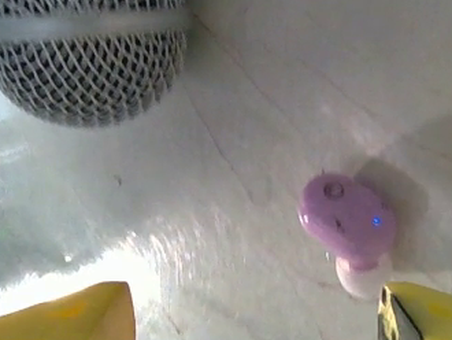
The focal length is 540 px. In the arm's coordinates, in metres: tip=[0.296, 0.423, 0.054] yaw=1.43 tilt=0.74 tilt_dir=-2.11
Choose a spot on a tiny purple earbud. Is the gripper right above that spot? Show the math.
Tiny purple earbud: at (343, 214)
Spot straight below the gripper: (335, 256)
Error right in the picture ≈ 0.001 m
Error up in the picture ≈ 0.009 m
Picture right, in the arm's axes = (cos(yaw), sin(yaw)) = (cos(1.43), sin(1.43)) = (0.140, 0.990)
Picture up, in the arm's axes = (-sin(yaw), cos(yaw)) = (-0.990, 0.140)
Move = error right · picture right + error up · picture up = 0.001 · (0.140, 0.990) + 0.009 · (-0.990, 0.140) = (-0.009, 0.002) m
New position = tip + move = (0.296, 0.423) + (-0.009, 0.002) = (0.287, 0.425) m
Distance to move = √((-0.009)² + 0.002²) = 0.009 m
Lined up (within 0.02 m)? 0.009 < 0.02, so yes
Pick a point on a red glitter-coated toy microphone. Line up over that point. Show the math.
Red glitter-coated toy microphone: at (81, 6)
Spot straight below the gripper: (335, 256)
Error right in the picture ≈ -0.045 m
Error up in the picture ≈ 0.051 m
Picture right, in the arm's axes = (cos(yaw), sin(yaw)) = (cos(1.43), sin(1.43)) = (0.140, 0.990)
Picture up, in the arm's axes = (-sin(yaw), cos(yaw)) = (-0.990, 0.140)
Move = error right · picture right + error up · picture up = -0.045 · (0.140, 0.990) + 0.051 · (-0.990, 0.140) = (-0.057, -0.037) m
New position = tip + move = (0.296, 0.423) + (-0.057, -0.037) = (0.239, 0.386) m
Distance to move = √((-0.057)² + (-0.037)²) = 0.068 m
Lined up to begin with (within 0.02 m)? 0.068 ≥ 0.02, so no
